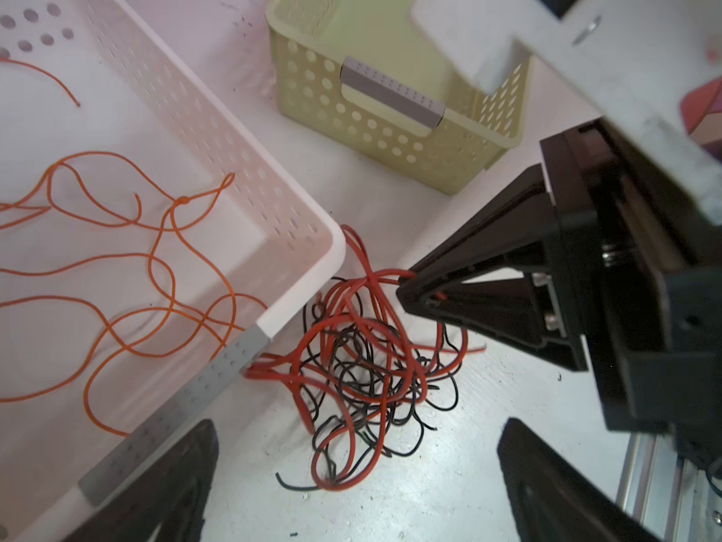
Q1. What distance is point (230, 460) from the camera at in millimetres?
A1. Depth: 190 millimetres.

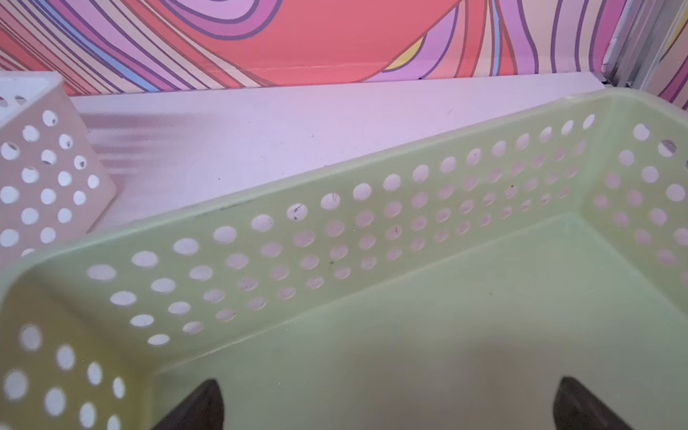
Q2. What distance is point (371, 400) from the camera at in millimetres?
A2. Depth: 166 millimetres.

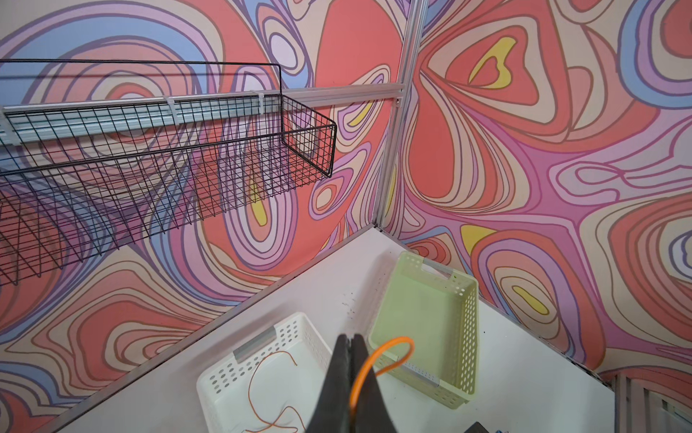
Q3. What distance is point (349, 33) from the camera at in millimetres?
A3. Depth: 534 millimetres.

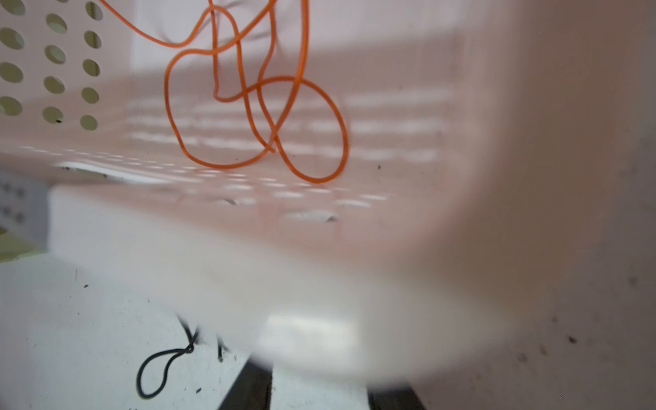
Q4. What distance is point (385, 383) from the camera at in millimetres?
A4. Depth: 72 millimetres.

